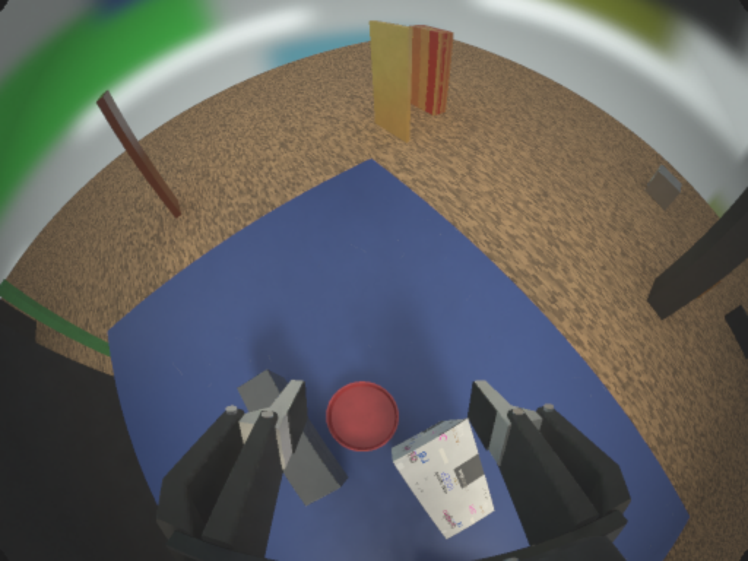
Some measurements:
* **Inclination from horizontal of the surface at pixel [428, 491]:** 42 deg
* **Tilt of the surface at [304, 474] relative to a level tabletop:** 0 deg
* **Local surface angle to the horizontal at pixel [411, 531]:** 0 deg
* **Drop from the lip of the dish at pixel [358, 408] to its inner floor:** 1.0 cm
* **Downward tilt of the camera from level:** 61 deg
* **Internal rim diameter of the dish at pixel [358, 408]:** 7.8 cm
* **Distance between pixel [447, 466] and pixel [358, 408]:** 13.6 cm
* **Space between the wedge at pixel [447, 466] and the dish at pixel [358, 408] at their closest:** 0.9 cm
